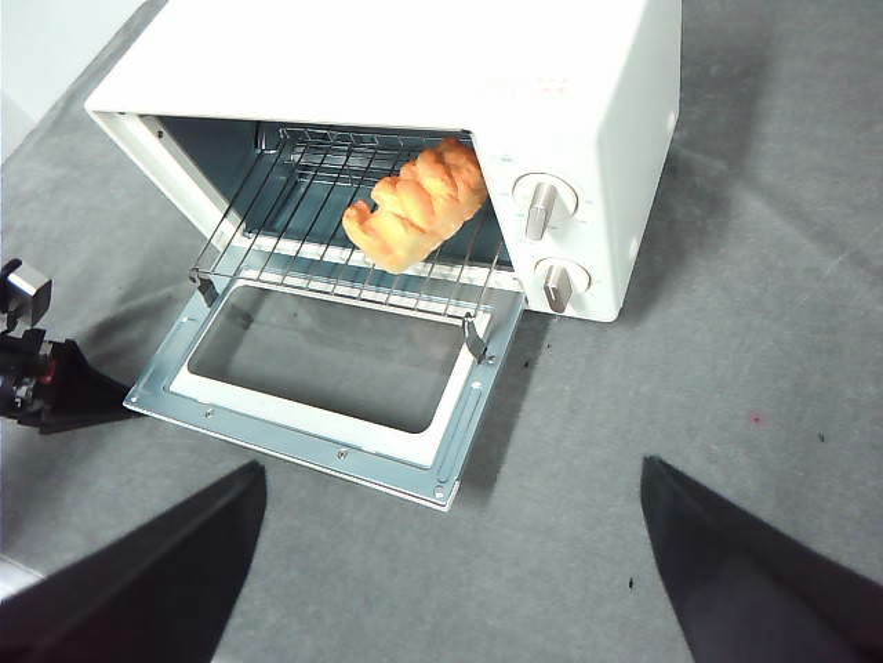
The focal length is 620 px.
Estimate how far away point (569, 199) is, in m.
0.34
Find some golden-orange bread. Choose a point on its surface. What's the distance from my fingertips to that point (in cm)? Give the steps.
Where the fingertips would meet: at (457, 479), depth ≈ 12.3 cm
Golden-orange bread: at (424, 203), depth ≈ 40.6 cm
Forward = object depth - fingertip depth = 40.6 - 12.3 = 28.3 cm
Right of the fingertips ≈ -2.0 cm
Down from the fingertips ≈ -11.2 cm
Total distance = √(forward² + right² + down²) = √(28.3² + (-2.0)² + (-11.2)²) = 30.5 cm
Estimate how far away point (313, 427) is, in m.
0.45
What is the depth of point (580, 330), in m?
0.47
